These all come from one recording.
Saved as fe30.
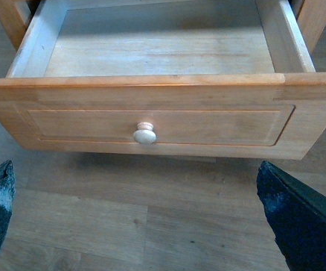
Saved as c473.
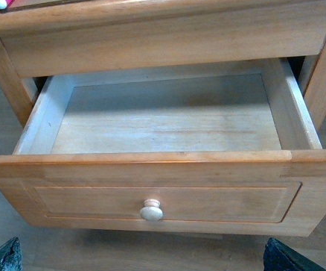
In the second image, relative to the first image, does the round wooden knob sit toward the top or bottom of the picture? Bottom.
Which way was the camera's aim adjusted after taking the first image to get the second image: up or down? Up.
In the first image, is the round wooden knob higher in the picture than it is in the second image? Yes.
